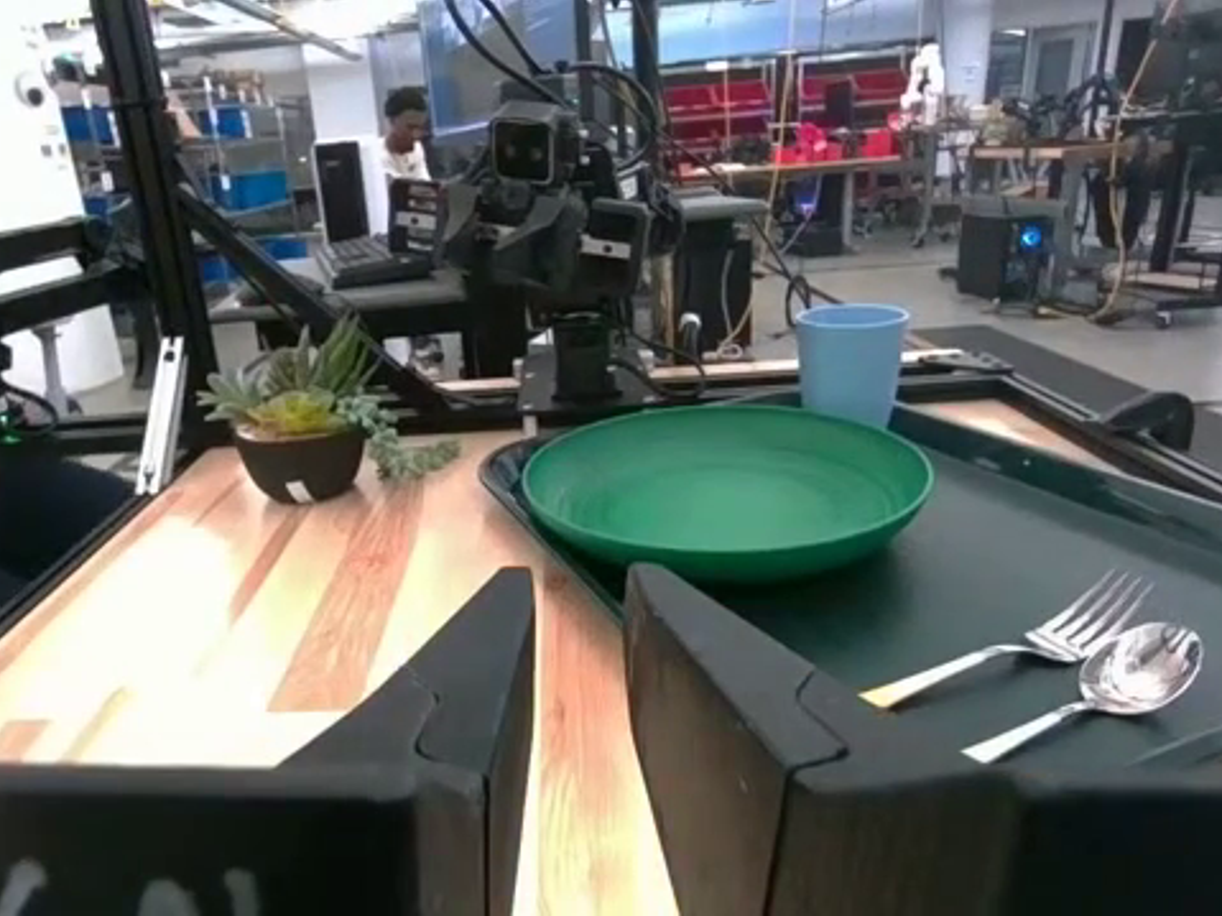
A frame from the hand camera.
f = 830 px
Input: Reading the picture like a line of English text, which of the fork near (1065,639) or the cup near (850,332) would you reach last?
Output: The fork
Input: Turning the picture 90 degrees anticlockwise into portrait, which half would hold the cup near (850,332), the top or bottom?
Output: Top
Input: To put the fork near (1065,639) at the image centre by sliding the object itself, should it move right or left?
Output: Left
Input: Turn this picture through a full turn: is the spoon near (1139,672) then on the left or right of it?
Output: Right
